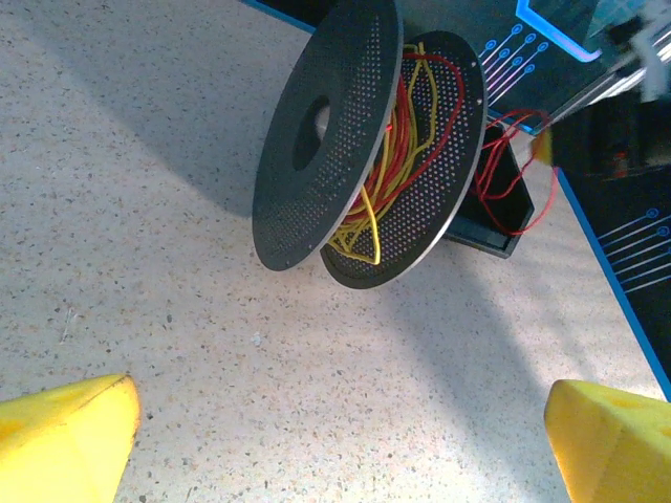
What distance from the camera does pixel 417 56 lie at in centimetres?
28.3

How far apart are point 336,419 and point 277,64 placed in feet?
1.27

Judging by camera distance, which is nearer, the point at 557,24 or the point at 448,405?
the point at 448,405

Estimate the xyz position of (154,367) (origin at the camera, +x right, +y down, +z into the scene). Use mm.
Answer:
(-114, 74, 257)

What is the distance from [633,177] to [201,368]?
0.81m

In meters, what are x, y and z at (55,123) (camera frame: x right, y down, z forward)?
(-0.205, -0.094, 0.295)

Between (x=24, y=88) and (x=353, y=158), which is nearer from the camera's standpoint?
(x=353, y=158)

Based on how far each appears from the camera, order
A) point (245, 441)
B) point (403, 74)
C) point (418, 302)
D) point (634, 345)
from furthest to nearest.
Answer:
point (634, 345)
point (418, 302)
point (403, 74)
point (245, 441)

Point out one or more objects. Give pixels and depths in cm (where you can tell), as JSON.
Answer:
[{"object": "round black perforated spool", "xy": [314, 137]}, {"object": "speckled tabletop", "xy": [126, 231], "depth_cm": 28.7}]

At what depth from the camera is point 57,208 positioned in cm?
26.9

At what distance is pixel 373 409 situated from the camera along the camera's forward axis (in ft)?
1.08

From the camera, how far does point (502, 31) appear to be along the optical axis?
0.65 metres

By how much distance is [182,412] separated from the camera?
253 millimetres

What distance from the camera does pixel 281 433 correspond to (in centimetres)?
28.0

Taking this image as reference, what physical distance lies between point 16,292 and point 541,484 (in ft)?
1.51

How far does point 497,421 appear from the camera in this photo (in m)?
0.40

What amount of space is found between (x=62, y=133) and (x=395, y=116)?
9.47 inches

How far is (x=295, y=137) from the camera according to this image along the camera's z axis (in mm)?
311
